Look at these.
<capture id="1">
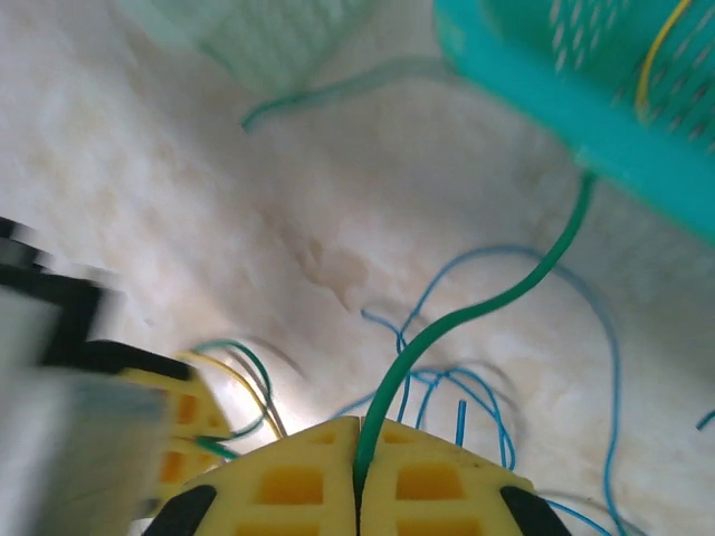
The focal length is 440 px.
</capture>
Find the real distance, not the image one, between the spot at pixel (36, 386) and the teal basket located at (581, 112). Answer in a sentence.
The distance of the spot at pixel (36, 386) from the teal basket located at (581, 112) is about 12.4 centimetres.
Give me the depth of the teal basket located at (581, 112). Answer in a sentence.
The range from the camera to the teal basket located at (581, 112) is 10.7 centimetres.
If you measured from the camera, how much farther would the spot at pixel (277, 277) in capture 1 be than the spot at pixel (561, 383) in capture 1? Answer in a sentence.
The extra depth of the spot at pixel (277, 277) in capture 1 over the spot at pixel (561, 383) in capture 1 is 5.3 centimetres.
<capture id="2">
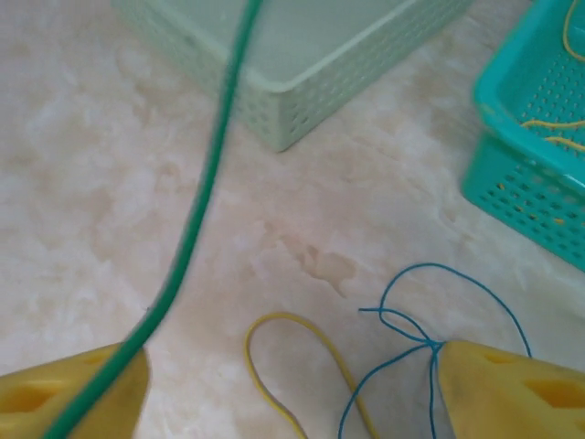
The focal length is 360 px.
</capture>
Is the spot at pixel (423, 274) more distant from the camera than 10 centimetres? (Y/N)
Y
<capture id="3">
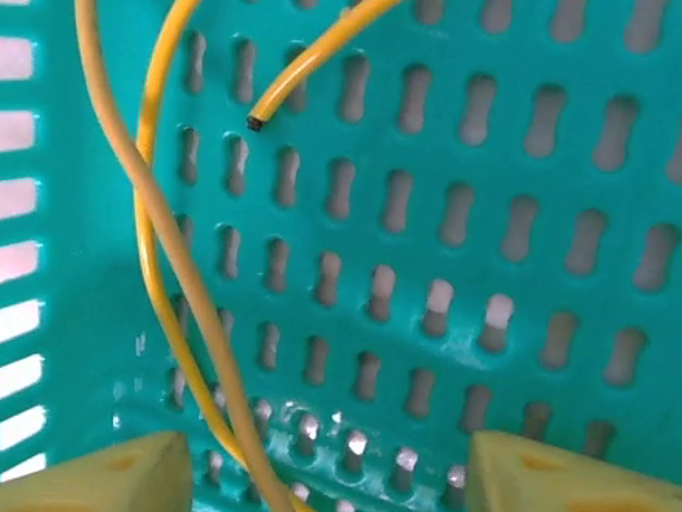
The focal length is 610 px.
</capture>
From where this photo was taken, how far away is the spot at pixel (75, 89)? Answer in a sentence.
The camera sees the spot at pixel (75, 89) at a depth of 9.4 centimetres.
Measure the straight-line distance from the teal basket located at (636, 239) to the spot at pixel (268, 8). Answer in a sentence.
The direct distance between the teal basket located at (636, 239) and the spot at pixel (268, 8) works out to 6.0 centimetres.
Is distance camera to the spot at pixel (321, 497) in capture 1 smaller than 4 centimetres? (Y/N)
N
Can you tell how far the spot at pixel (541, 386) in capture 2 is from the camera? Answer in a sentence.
The camera depth at the spot at pixel (541, 386) in capture 2 is 7.0 centimetres.
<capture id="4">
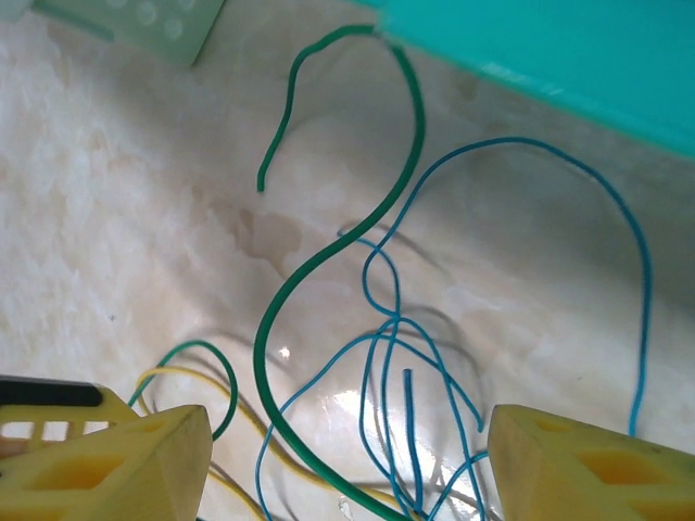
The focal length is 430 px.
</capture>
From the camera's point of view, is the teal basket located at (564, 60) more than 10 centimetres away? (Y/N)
N
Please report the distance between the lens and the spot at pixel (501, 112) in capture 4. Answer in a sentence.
The camera depth at the spot at pixel (501, 112) in capture 4 is 15.8 centimetres.
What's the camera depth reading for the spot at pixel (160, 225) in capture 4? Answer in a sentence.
The camera is separated from the spot at pixel (160, 225) in capture 4 by 24.0 centimetres.
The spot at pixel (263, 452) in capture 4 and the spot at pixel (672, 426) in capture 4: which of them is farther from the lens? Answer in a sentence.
Looking at the spot at pixel (263, 452) in capture 4 and the spot at pixel (672, 426) in capture 4, the one further back is the spot at pixel (263, 452) in capture 4.
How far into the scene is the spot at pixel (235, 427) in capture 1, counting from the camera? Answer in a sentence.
The spot at pixel (235, 427) in capture 1 appears at a camera distance of 24.4 centimetres.
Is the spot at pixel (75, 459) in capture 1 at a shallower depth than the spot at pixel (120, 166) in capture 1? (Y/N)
Y
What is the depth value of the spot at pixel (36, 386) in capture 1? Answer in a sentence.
From the lens, the spot at pixel (36, 386) in capture 1 is about 6.4 centimetres away.
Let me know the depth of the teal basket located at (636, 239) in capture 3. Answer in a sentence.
The image puts the teal basket located at (636, 239) in capture 3 at a depth of 8.1 centimetres.
